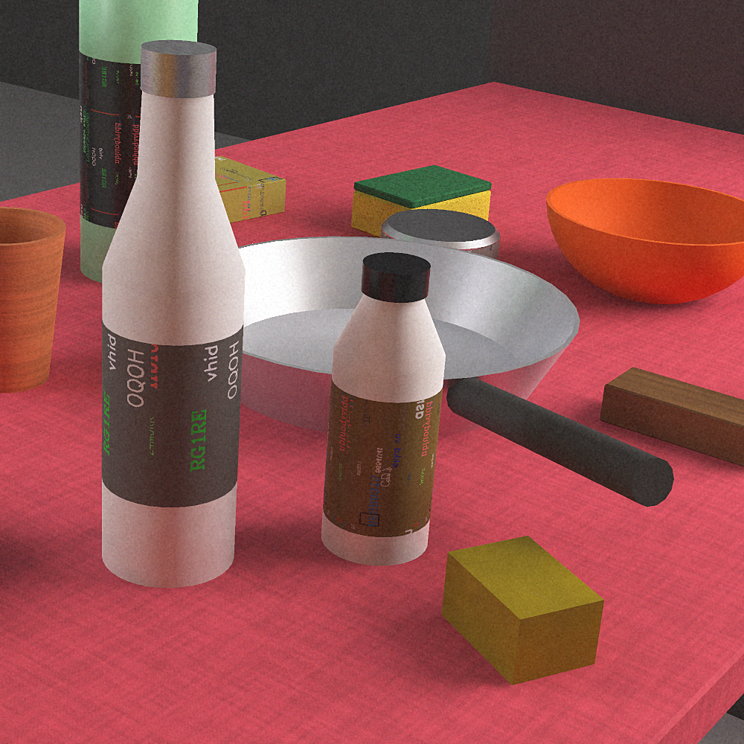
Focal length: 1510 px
the block seen at <521, 608> distance from viewpoint	0.608 m
sensor-to-sponge seen at <417, 196> distance	1.128 m
point <322, 454> depth from viewpoint	0.796 m
depth of the bowl seen at <653, 221>	1.136 m
farther item, the pan seen at <472, 332> vs point <581, 532>	the pan seen at <472, 332>
